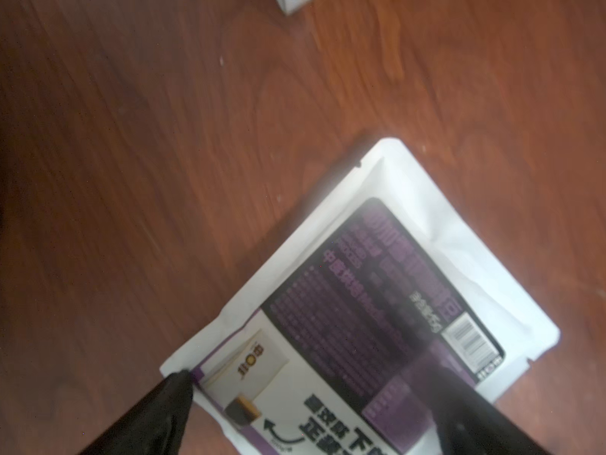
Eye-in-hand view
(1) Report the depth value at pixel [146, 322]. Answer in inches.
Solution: 4.3
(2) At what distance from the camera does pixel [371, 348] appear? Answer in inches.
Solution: 3.8
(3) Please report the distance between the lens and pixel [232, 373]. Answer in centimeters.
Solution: 10.0
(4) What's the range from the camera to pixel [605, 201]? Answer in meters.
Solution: 0.093
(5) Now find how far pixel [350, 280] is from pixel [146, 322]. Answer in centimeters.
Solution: 8.8
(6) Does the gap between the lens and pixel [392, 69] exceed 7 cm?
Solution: Yes
